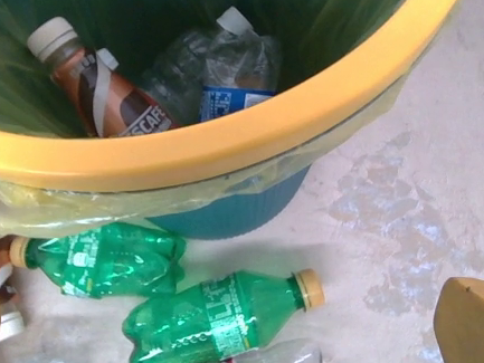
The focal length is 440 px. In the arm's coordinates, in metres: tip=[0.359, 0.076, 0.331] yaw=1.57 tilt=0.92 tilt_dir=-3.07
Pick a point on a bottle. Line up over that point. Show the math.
Bottle: pixel (214, 321)
Going straight down, the gripper lands at: (252, 334)
Gap right in the picture ≈ -0.028 m
Gap up in the picture ≈ 0.009 m
Picture right, in the arm's axes = (cos(yaw), sin(yaw)) = (cos(1.57), sin(1.57)) = (0.001, 1.000)
Picture up, in the arm's axes = (-sin(yaw), cos(yaw)) = (-1.000, 0.001)
Move = gap right × picture right + gap up × picture up = -0.028 × (0.001, 1.000) + 0.009 × (-1.000, 0.001) = (-0.009, -0.028) m
Goal = tip + move = (0.359, 0.076) + (-0.009, -0.028) = (0.350, 0.048) m
Length of the move = √((-0.009)² + (-0.028)²) = 0.029 m
Lined up before the move (within 0.02 m)? 0.029 ≥ 0.02, so no
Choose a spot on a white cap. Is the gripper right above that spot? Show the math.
White cap: pixel (55, 32)
Going straight down, the gripper lands at: (252, 334)
Gap right in the picture ≈ -0.123 m
Gap up in the picture ≈ 0.184 m
Picture right, in the arm's axes = (cos(yaw), sin(yaw)) = (cos(1.57), sin(1.57)) = (0.001, 1.000)
Picture up, in the arm's axes = (-sin(yaw), cos(yaw)) = (-1.000, 0.001)
Move = gap right × picture right + gap up × picture up = -0.123 × (0.001, 1.000) + 0.184 × (-1.000, 0.001) = (-0.184, -0.123) m
Goal = tip + move = (0.359, 0.076) + (-0.184, -0.123) = (0.175, -0.047) m
Length of the move = √((-0.184)² + (-0.123)²) = 0.221 m
Lined up (within 0.02 m)? 0.221 ≥ 0.02, so no
